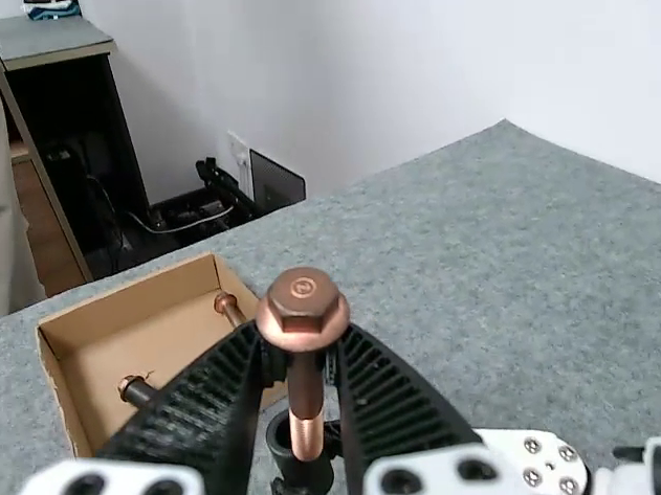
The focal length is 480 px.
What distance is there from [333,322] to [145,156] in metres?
1.60

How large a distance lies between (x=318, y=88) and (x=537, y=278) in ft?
2.38

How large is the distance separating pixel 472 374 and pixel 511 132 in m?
0.43

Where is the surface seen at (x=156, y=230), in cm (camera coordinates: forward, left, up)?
(163.3, 60.2, 5.8)

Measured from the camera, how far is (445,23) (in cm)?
70.7

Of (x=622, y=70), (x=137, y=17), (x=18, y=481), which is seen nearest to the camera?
(x=18, y=481)

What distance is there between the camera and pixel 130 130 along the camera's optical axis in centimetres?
149.3

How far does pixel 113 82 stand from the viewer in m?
1.39

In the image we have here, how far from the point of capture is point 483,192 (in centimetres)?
57.0

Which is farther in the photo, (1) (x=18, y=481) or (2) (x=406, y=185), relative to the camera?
(2) (x=406, y=185)

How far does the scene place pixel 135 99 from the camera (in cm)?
145.7

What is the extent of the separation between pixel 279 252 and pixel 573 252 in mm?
296

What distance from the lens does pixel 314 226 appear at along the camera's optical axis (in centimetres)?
55.6

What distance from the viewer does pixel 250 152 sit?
141.9 cm

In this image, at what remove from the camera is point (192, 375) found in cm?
10.0

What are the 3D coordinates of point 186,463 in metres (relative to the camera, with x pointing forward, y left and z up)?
(0.080, 0.024, -0.036)

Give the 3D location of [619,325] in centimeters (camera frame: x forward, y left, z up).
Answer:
(38.7, -23.0, -6.2)

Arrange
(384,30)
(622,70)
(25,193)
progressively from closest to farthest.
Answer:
(622,70) → (384,30) → (25,193)

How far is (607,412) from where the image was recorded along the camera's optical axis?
329mm

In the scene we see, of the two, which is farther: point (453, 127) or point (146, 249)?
point (146, 249)

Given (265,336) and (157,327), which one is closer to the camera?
(265,336)

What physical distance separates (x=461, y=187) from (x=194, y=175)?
127.6 cm

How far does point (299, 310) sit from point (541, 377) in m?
0.31
